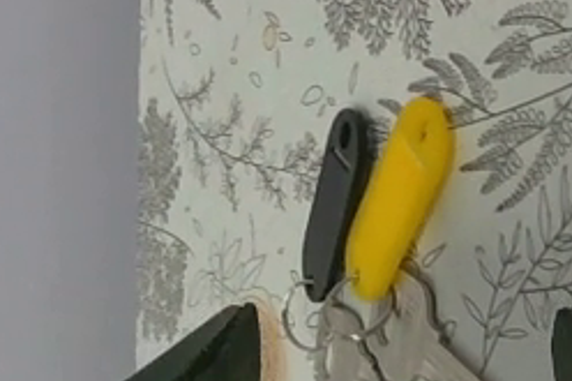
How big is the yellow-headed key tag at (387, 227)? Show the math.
Real size ≈ 4.7 cm
Endpoints: (357, 297), (441, 104)
Size in the image = √((441 - 357)² + (297 - 104)²) = 210 px
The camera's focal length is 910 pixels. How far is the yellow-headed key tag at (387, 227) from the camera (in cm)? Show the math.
Depth = focal length · real size / size in the image = 910 · 4.7 / 210 = 20.4 cm
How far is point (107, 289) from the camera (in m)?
0.41
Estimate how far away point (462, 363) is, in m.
0.18
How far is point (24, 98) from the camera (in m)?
0.39
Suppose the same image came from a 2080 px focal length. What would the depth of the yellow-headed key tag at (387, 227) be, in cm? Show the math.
Depth = focal length · real size / size in the image = 2080 · 4.7 / 210 = 46.6 cm
